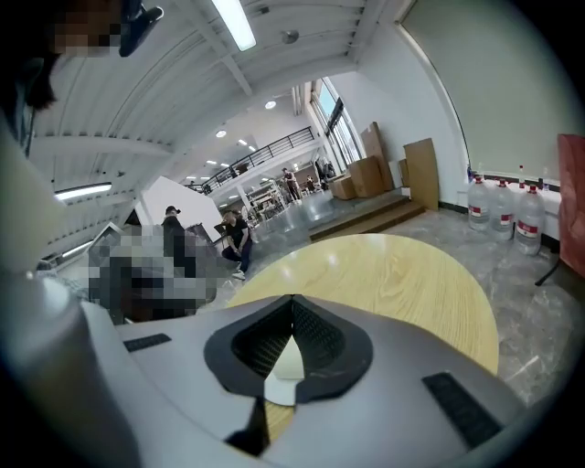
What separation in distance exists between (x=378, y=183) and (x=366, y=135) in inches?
38.61

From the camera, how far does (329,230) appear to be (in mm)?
2080

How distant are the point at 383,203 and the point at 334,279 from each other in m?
2.27

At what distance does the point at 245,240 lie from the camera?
8.334 feet

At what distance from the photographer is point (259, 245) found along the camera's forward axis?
2587 millimetres

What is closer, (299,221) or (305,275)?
(305,275)

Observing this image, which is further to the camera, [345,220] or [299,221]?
[299,221]

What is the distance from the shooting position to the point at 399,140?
1.65 m

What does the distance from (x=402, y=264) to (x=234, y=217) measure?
2754 millimetres

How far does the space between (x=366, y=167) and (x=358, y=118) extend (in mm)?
1313

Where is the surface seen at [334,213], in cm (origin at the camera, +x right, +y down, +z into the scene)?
(71.0, -28.6, 236.5)

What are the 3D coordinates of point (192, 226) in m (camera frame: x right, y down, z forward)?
(-3.190, -0.111, 3.815)

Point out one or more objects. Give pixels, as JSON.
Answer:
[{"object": "plate", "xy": [281, 375]}]

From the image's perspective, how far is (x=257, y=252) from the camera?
2.61 metres

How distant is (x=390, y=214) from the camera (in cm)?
181.0

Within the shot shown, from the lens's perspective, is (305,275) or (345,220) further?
(345,220)

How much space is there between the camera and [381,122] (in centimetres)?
182.1

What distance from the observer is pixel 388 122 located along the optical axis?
1673 mm
